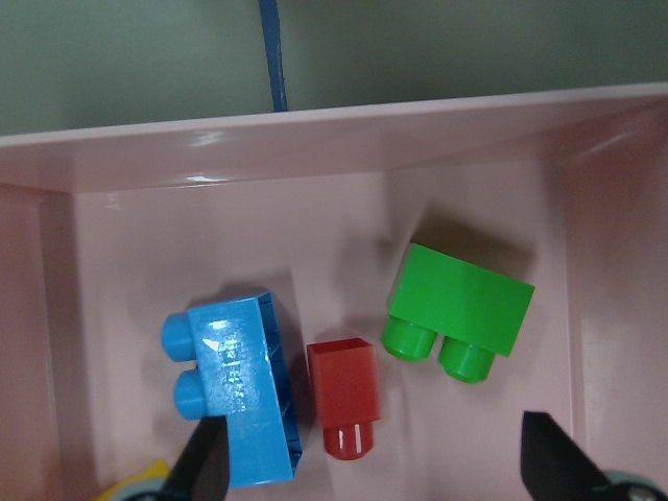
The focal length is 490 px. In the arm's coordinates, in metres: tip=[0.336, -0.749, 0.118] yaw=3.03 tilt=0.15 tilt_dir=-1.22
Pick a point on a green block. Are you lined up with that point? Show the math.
Green block: pixel (458, 311)
Spot straight below the gripper: (372, 369)
Offset right in the picture ≈ 0.043 m
Offset up in the picture ≈ 0.028 m
Picture right, in the arm's axes = (cos(yaw), sin(yaw)) = (cos(3.03), sin(3.03)) = (-0.994, 0.111)
Picture up, in the arm's axes = (-sin(yaw), cos(yaw)) = (-0.111, -0.994)
Move = offset right × picture right + offset up × picture up = 0.043 × (-0.994, 0.111) + 0.028 × (-0.111, -0.994) = (-0.046, -0.023) m
New position = tip + move = (0.336, -0.749) + (-0.046, -0.023) = (0.290, -0.772) m
Distance to move = √((-0.046)² + (-0.023)²) = 0.051 m
Lined up (within 0.02 m)? 0.051 ≥ 0.02, so no
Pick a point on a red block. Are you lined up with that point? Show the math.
Red block: pixel (344, 395)
Spot straight below the gripper: (372, 369)
Offset right in the picture ≈ -0.014 m
Offset up in the picture ≈ -0.013 m
Picture right, in the arm's axes = (cos(yaw), sin(yaw)) = (cos(3.03), sin(3.03)) = (-0.994, 0.111)
Picture up, in the arm's axes = (-sin(yaw), cos(yaw)) = (-0.111, -0.994)
Move = offset right × picture right + offset up × picture up = -0.014 × (-0.994, 0.111) + (-0.013) × (-0.111, -0.994) = (0.015, 0.011) m
New position = tip + move = (0.336, -0.749) + (0.015, 0.011) = (0.351, -0.738) m
Distance to move = √(0.015² + 0.011²) = 0.019 m
Lined up (within 0.02 m)? 0.019 < 0.02, so yes
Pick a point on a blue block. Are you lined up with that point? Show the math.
Blue block: pixel (242, 392)
Spot straight below the gripper: (372, 369)
Offset right in the picture ≈ -0.065 m
Offset up in the picture ≈ -0.010 m
Picture right, in the arm's axes = (cos(yaw), sin(yaw)) = (cos(3.03), sin(3.03)) = (-0.994, 0.111)
Picture up, in the arm's axes = (-sin(yaw), cos(yaw)) = (-0.111, -0.994)
Move = offset right × picture right + offset up × picture up = -0.065 × (-0.994, 0.111) + (-0.010) × (-0.111, -0.994) = (0.066, 0.003) m
New position = tip + move = (0.336, -0.749) + (0.066, 0.003) = (0.402, -0.746) m
Distance to move = √(0.066² + 0.003²) = 0.066 m
Lined up (within 0.02 m)? 0.066 ≥ 0.02, so no
